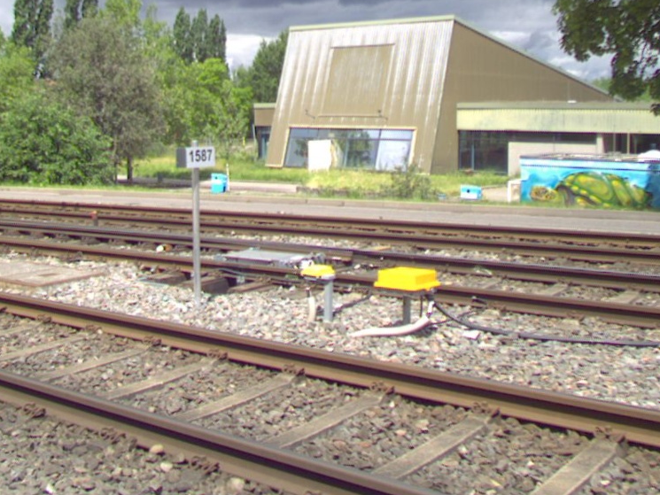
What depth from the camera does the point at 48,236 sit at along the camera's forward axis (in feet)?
43.3

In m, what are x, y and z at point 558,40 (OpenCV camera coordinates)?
(4.36, -3.88, 17.23)

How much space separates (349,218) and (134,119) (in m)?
19.6

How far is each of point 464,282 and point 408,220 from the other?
7.25 meters

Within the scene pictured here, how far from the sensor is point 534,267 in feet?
29.6

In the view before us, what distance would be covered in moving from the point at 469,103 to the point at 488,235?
47.8 m

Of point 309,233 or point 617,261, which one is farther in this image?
point 309,233

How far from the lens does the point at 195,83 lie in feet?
183

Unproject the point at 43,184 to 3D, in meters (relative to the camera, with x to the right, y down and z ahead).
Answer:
(-9.13, -1.90, 27.46)

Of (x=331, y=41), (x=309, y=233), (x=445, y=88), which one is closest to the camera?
(x=309, y=233)

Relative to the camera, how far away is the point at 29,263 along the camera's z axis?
978cm

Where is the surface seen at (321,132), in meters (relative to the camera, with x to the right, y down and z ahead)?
(-0.64, -7.74, 60.85)

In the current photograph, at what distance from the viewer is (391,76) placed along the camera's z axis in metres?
58.2

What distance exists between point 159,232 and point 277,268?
5.59 m

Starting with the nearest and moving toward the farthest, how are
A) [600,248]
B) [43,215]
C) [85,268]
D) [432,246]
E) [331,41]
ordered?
[85,268] → [600,248] → [432,246] → [43,215] → [331,41]

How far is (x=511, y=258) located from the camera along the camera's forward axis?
35.2ft

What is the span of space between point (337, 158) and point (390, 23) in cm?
961

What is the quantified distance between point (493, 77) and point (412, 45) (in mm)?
7408

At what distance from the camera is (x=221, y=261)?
992 cm

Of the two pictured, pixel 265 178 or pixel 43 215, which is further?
pixel 265 178

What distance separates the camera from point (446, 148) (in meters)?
56.9

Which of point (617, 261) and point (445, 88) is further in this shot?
point (445, 88)

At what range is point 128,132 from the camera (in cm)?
3532
